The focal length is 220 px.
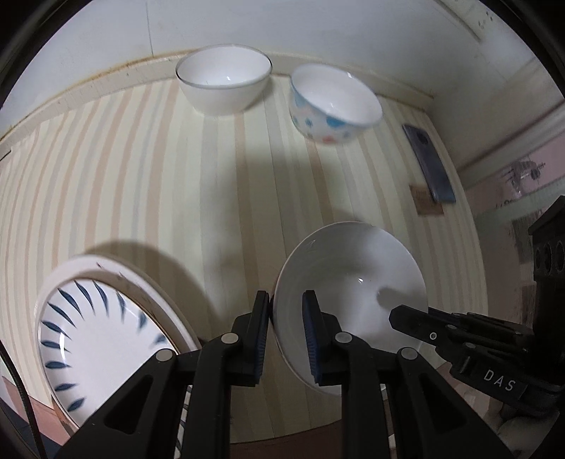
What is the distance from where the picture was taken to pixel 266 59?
0.194 m

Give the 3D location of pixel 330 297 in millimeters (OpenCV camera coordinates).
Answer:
(36, 46, 164)

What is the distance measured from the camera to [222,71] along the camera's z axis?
8.60 inches

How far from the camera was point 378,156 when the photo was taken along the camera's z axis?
0.269m

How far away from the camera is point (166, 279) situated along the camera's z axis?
17.2 centimetres

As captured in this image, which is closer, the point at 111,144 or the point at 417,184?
the point at 111,144

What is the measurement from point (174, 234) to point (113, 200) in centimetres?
8.7

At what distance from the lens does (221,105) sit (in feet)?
0.655

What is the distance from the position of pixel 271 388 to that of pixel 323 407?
6.6 centimetres

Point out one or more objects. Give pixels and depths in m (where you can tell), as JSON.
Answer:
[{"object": "dark phone", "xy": [428, 164], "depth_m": 0.293}, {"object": "blue-dotted bowl", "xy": [334, 105], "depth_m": 0.270}, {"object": "brown card", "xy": [427, 204], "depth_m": 0.274}, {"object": "black-rimmed white bowl", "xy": [224, 82]}]

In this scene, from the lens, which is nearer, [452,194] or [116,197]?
[116,197]

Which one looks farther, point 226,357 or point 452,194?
point 452,194

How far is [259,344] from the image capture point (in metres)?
0.079

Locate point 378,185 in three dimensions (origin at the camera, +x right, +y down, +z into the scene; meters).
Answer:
(0.121, -0.068, 0.255)

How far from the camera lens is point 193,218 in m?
0.191

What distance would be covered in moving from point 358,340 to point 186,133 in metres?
0.253

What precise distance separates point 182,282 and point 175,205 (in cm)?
7.5

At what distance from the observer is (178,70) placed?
0.168m
